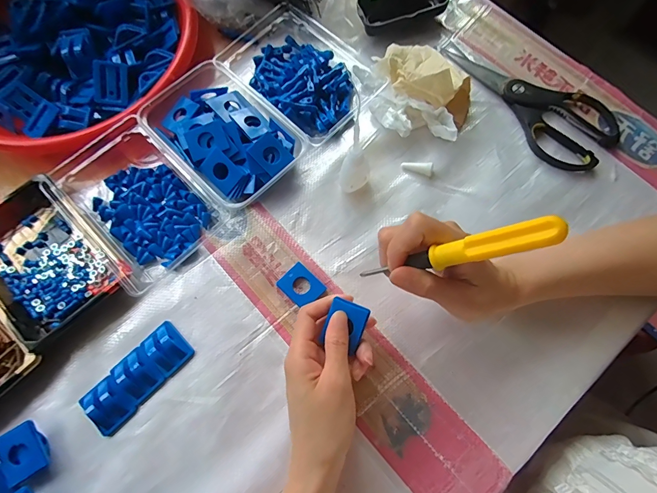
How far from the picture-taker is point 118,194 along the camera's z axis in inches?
16.30

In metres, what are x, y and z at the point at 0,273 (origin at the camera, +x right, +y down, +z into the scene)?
(-0.331, 0.029, 0.388)

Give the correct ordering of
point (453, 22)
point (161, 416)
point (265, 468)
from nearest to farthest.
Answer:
1. point (265, 468)
2. point (161, 416)
3. point (453, 22)

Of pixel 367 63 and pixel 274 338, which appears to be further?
pixel 367 63

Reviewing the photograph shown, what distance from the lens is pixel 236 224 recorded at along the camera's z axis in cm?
39.4

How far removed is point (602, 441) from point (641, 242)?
0.19 metres

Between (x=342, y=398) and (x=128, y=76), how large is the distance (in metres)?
0.42

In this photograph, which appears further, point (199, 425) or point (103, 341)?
point (103, 341)

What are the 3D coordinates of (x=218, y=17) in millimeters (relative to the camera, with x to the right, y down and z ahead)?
(-136, -287, 476)

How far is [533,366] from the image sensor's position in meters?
0.33

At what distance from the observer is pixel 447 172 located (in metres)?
0.39

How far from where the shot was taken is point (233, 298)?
36.8 centimetres

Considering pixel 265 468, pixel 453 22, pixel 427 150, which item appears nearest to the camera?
pixel 265 468

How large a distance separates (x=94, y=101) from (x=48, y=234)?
158 millimetres

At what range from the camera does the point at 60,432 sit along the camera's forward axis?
33.4cm

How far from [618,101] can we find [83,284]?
630mm

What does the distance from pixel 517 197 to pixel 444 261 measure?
203 millimetres

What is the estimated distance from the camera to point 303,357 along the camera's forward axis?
0.28 metres

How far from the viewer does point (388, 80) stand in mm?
406

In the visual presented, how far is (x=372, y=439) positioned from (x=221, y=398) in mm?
143

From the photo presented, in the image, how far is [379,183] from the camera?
397 mm

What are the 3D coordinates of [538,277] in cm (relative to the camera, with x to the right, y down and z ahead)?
(18.5, 2.7, 30.0)
